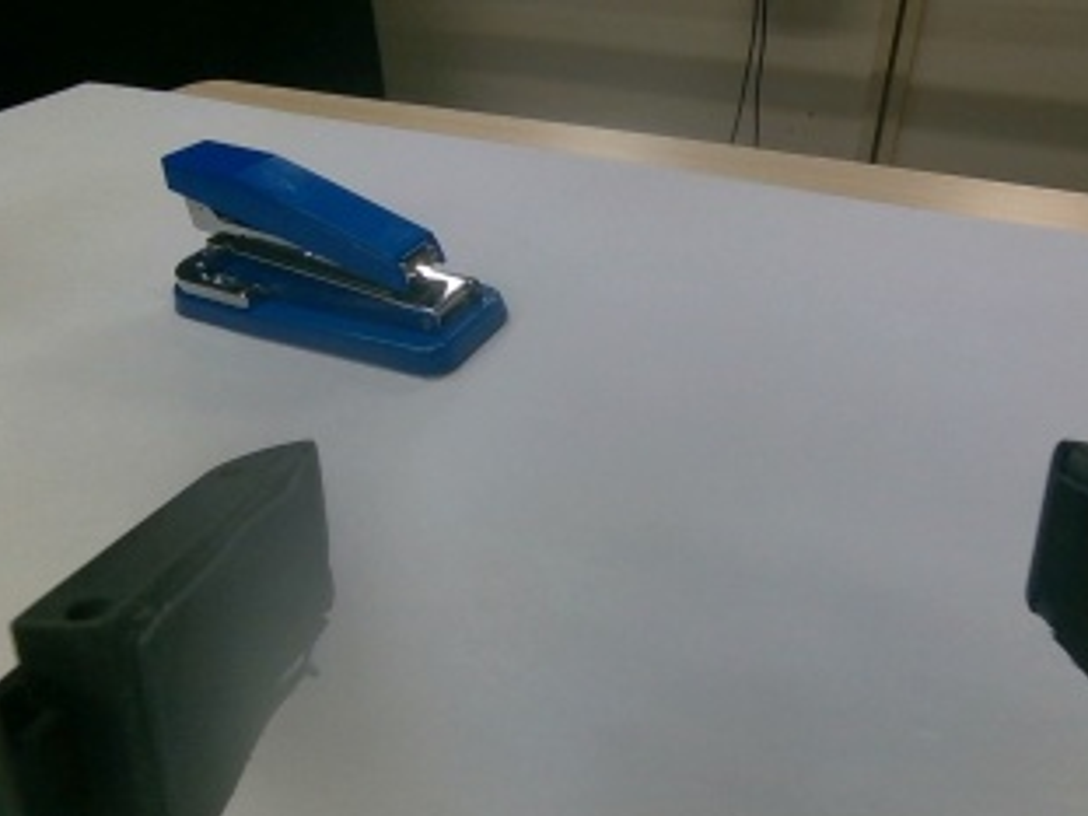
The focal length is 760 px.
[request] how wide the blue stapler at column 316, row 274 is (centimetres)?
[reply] 5.7 cm.
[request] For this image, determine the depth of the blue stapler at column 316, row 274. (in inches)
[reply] 10.9 in.
